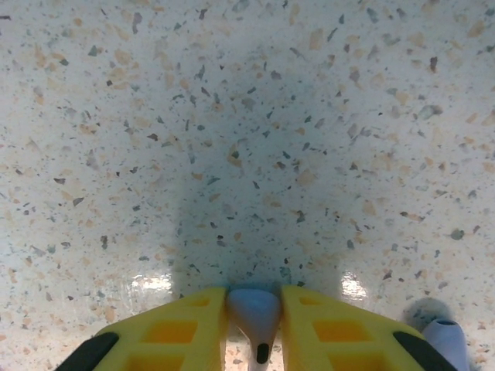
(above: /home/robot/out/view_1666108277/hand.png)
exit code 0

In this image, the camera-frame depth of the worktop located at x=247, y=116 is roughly 81 mm.
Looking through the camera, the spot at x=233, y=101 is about 81 mm away.
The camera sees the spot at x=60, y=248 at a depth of 91 mm.
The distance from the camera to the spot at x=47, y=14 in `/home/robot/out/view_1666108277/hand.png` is 77 mm.
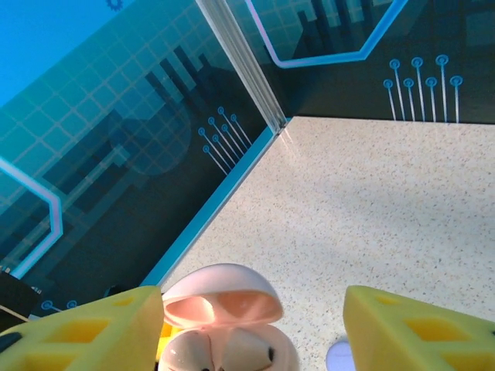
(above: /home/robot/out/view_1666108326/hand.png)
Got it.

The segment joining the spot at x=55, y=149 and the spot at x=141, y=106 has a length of 177 mm.
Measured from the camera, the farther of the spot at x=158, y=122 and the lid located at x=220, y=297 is the spot at x=158, y=122.
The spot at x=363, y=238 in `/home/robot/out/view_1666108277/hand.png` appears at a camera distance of 88 mm.
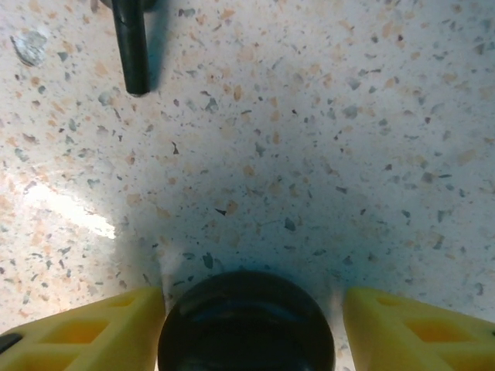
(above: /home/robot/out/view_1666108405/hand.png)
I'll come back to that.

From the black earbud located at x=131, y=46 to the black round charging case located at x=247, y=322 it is 71 mm.
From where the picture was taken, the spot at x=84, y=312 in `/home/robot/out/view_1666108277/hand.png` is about 96 mm away.
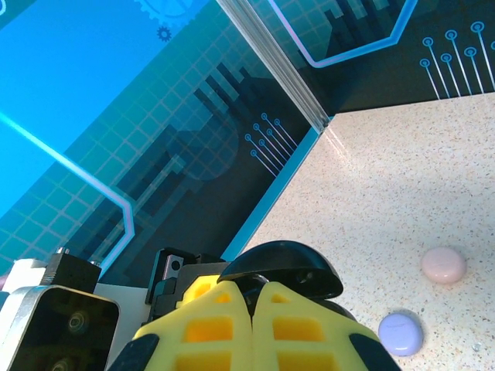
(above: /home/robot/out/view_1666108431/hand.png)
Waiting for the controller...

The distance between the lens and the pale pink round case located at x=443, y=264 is 376 mm.
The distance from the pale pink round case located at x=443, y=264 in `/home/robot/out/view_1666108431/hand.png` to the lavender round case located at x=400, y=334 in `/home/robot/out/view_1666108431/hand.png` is 102 mm.
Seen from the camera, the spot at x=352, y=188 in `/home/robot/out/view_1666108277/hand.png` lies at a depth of 85 mm.
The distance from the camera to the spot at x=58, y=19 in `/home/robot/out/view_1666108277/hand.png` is 78 mm.
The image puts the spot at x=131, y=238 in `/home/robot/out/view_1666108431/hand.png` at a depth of 642 mm.
